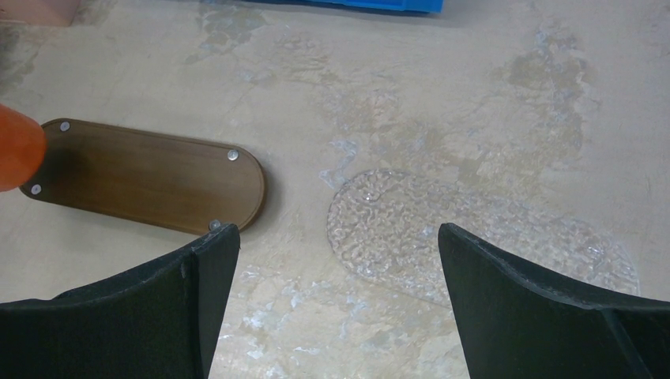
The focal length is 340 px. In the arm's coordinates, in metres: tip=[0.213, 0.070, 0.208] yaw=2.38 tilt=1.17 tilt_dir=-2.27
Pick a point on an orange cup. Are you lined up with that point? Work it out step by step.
Orange cup: at (21, 133)
Where the gripper would land if it went straight down: (369, 263)
Error right in the image ≈ -0.320 m
Error up in the image ≈ 0.116 m
Image right, in the arm's axes = (cos(yaw), sin(yaw)) = (cos(2.38), sin(2.38)) = (-0.724, 0.690)
Image up, in the arm's axes = (-sin(yaw), cos(yaw)) = (-0.690, -0.724)
Move = error right × image right + error up × image up = -0.320 × (-0.724, 0.690) + 0.116 × (-0.690, -0.724) = (0.152, -0.305) m
New position = tip + move = (0.213, 0.070) + (0.152, -0.305) = (0.365, -0.235) m
Distance to move = √(0.152² + (-0.305)²) = 0.341 m
Lined up (within 0.02 m)? 0.341 ≥ 0.02, so no
